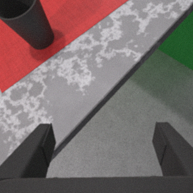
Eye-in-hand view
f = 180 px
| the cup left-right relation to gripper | left |
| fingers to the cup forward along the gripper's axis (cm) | 24.7 |
